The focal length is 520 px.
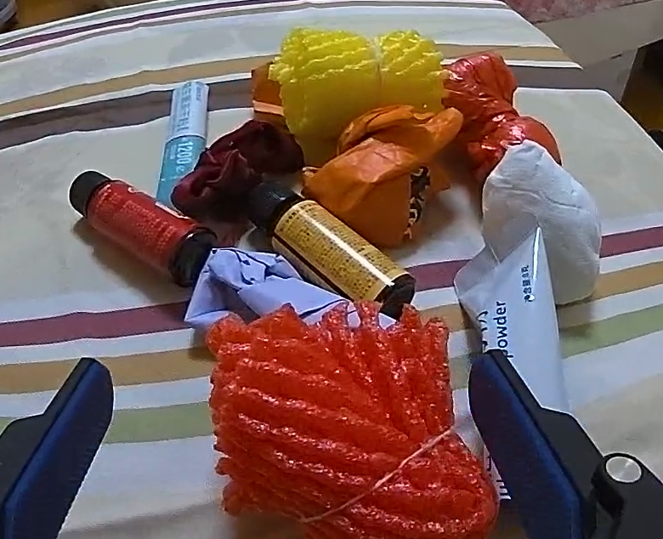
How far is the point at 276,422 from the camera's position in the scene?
0.346 ft

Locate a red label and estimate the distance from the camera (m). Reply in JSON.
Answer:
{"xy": [143, 222], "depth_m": 0.177}

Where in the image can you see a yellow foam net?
(359, 82)

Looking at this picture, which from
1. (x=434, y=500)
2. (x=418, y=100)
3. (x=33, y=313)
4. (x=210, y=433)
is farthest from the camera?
(x=418, y=100)

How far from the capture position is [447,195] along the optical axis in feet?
0.731

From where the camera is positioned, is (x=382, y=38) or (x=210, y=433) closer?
(x=210, y=433)

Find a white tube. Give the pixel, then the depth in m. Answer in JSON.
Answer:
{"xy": [517, 311], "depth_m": 0.146}

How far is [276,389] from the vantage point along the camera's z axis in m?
0.108

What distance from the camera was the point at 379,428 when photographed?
0.105m

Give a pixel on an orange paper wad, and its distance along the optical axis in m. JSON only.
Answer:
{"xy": [376, 175], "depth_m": 0.185}

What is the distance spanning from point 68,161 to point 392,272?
17.2 cm

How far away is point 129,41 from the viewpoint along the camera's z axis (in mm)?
320

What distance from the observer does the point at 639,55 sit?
1.494 m

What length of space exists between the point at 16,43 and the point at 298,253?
32.9cm

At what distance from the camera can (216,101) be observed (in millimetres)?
266

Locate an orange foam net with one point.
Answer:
[351, 447]

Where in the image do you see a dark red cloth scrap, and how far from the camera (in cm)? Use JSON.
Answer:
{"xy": [228, 175], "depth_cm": 19.2}

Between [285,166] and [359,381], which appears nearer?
[359,381]

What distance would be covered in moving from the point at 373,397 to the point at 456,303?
83mm

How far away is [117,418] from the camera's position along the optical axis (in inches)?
5.89

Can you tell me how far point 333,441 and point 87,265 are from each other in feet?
0.437

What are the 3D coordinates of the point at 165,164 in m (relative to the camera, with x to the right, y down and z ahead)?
(-0.074, -0.047, 0.222)

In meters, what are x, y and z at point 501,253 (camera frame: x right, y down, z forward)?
(0.060, -0.005, 0.178)
